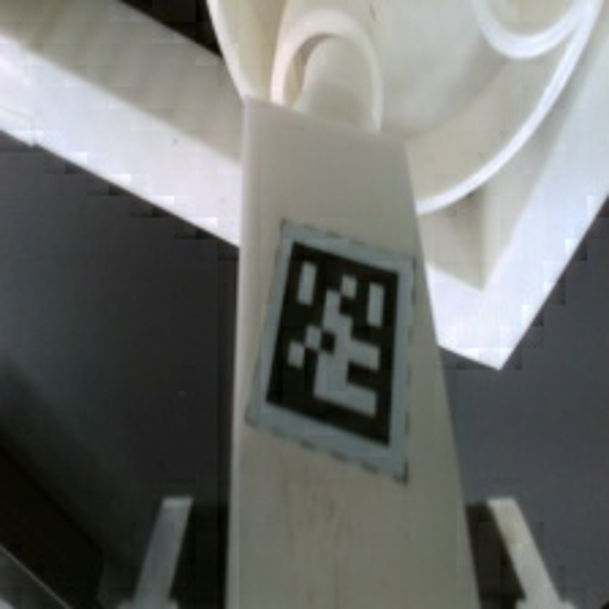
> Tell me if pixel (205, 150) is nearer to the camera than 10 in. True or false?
true
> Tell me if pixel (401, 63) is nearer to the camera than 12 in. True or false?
true
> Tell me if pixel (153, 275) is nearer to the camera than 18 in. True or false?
true
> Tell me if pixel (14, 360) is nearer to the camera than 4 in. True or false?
false
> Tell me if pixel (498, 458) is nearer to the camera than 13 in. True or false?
true
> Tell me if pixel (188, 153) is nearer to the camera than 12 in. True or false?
true
